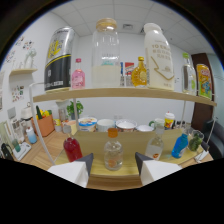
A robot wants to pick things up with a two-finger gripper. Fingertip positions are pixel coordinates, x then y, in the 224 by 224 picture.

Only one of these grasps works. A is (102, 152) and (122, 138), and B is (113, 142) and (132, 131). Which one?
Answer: A

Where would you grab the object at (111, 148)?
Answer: [[99, 146], [126, 145]]

